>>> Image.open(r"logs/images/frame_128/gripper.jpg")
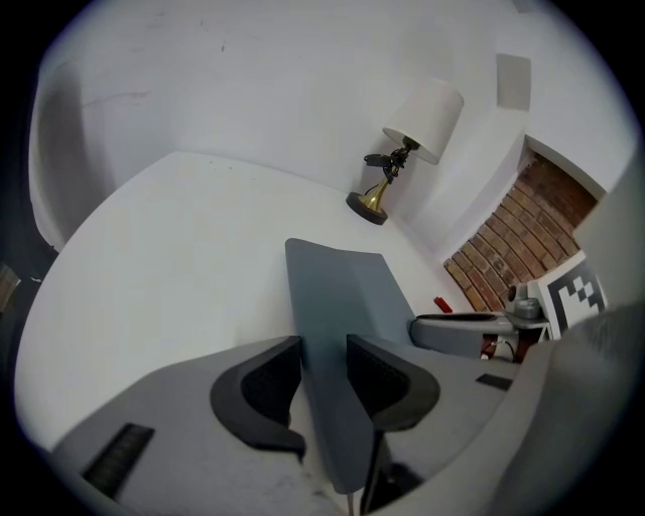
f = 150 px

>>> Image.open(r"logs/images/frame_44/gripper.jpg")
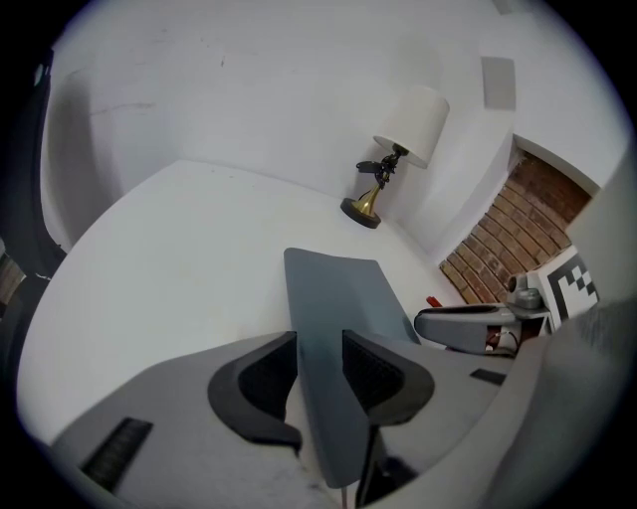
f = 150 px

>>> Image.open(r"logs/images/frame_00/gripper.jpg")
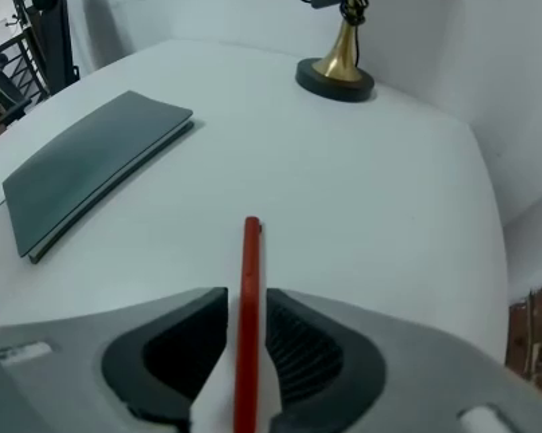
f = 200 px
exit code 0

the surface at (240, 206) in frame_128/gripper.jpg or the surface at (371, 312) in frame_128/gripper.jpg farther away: surface at (240, 206) in frame_128/gripper.jpg
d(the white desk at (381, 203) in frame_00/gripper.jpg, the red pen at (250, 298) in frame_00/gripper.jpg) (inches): 5.7
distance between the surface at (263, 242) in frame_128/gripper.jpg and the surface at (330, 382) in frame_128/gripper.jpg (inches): 6.2
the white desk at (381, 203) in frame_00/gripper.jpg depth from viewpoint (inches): 7.2
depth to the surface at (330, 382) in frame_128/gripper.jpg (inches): 4.1
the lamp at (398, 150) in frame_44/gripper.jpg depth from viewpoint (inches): 12.5
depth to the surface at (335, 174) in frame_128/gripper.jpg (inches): 16.8
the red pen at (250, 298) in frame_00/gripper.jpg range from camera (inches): 5.0
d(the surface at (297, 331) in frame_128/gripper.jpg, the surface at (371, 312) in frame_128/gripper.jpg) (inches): 3.2
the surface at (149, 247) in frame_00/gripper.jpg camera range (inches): 5.4
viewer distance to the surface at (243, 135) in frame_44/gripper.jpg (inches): 11.8
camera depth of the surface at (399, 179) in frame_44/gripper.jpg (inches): 19.6
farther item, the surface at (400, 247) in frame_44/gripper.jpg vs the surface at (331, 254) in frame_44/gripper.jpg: surface at (400, 247) in frame_44/gripper.jpg
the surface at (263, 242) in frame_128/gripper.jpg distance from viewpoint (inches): 6.7
